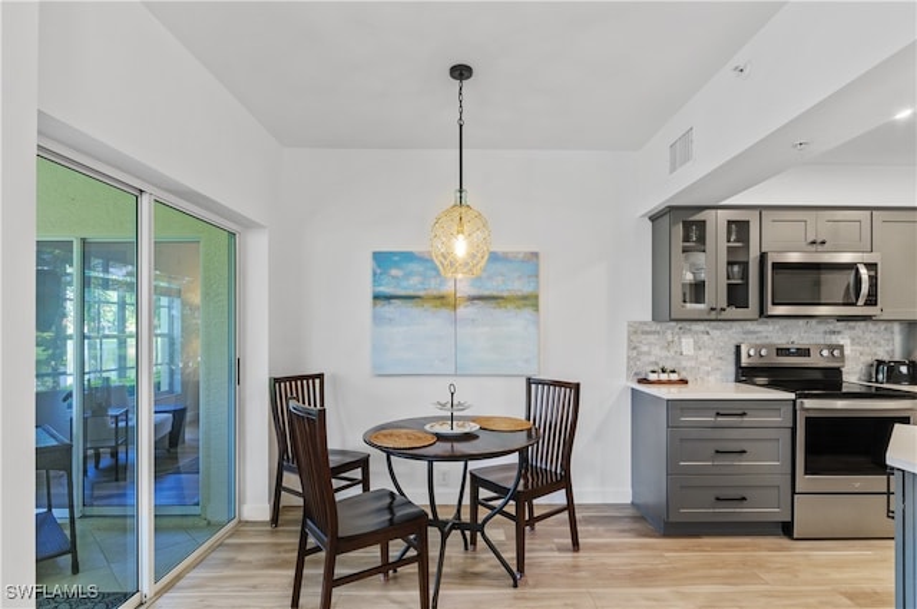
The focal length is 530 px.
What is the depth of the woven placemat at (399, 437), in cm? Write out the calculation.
Edge pixels: (369, 439), (436, 439)
True size ≈ 34.7 cm
Size in pixels = 436 - 369 = 67 px
Depth = focal length · true size / size in pixels = 530 · 34.7 / 67 = 274.5 cm
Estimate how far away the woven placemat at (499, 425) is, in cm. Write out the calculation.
Edge pixels: (474, 422), (532, 424)
True size ≈ 33.2 cm
Size in pixels = √((532 - 474)² + (424 - 422)²) = 58 px
Depth = focal length · true size / size in pixels = 530 · 33.2 / 58 = 303.4 cm
